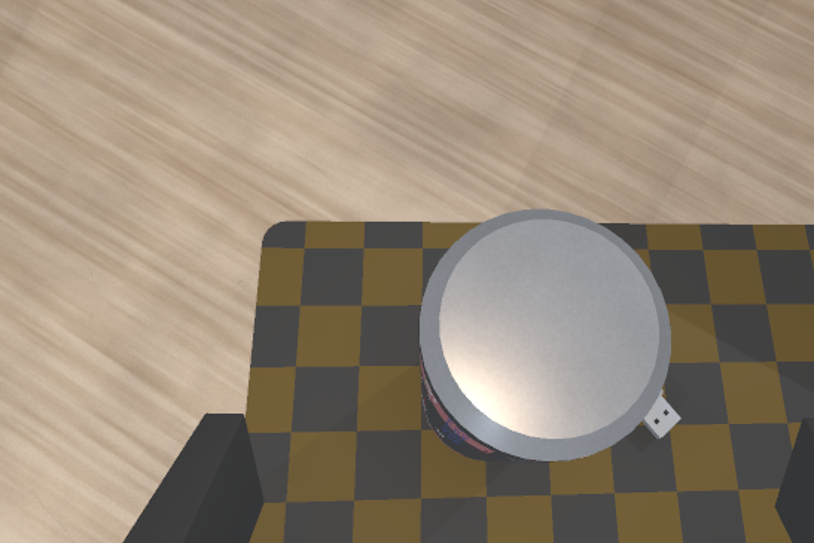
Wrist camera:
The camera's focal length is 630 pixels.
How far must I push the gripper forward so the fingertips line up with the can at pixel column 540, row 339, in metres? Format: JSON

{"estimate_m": 0.036}

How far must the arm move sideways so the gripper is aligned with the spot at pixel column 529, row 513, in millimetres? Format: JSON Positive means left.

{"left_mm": -13}

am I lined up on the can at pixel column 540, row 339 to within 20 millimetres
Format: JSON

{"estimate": true}

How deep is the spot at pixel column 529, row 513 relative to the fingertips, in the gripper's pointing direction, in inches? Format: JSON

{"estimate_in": 3.8}

